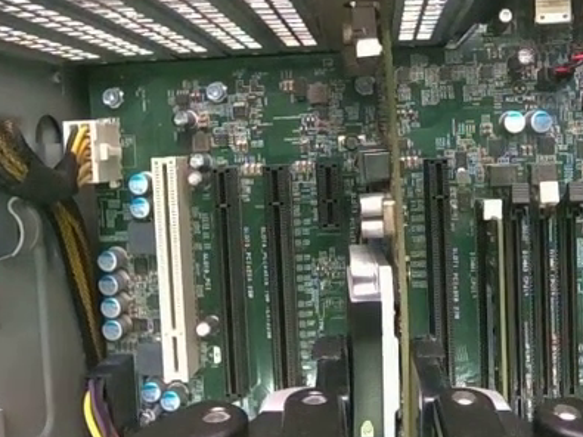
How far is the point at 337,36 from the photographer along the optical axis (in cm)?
19.2

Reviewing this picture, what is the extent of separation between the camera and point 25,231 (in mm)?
201

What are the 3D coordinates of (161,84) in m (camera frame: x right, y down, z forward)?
(-0.051, -0.053, 0.234)

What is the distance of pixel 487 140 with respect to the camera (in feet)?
0.709

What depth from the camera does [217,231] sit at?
0.235 metres

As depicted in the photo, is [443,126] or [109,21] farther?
[443,126]

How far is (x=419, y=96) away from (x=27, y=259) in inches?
6.03

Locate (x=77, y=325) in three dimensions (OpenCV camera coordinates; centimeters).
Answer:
(-8.4, 4.2, 24.3)

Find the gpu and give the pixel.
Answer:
(372,269)

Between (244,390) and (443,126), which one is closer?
(443,126)

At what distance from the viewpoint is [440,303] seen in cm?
22.4

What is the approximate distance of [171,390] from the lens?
240mm

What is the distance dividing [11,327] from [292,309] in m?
0.098

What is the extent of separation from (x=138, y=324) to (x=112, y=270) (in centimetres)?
2.4

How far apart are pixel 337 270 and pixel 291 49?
0.287 feet

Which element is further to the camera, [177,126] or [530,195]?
[177,126]

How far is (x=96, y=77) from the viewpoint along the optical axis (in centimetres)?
23.8

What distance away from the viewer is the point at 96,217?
24.3 centimetres
